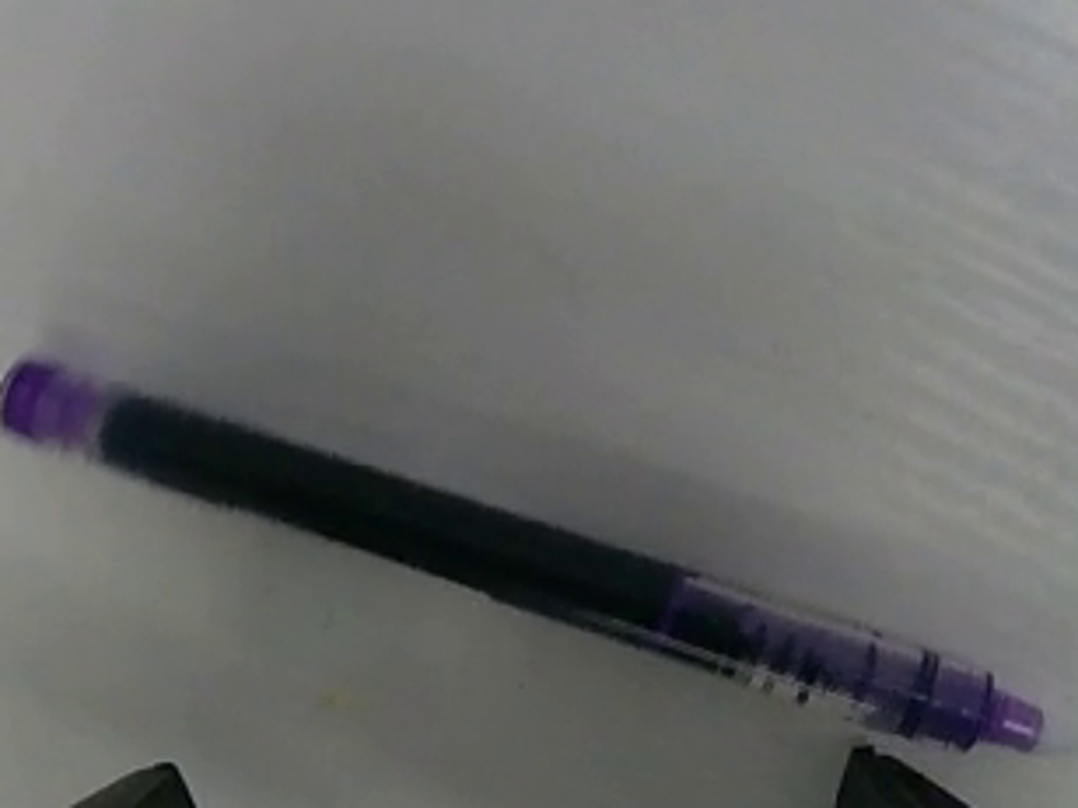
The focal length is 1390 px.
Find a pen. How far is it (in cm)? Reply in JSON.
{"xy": [537, 568], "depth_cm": 14.8}
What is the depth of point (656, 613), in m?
0.147
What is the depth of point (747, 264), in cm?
13.7
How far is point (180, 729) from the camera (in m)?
0.165
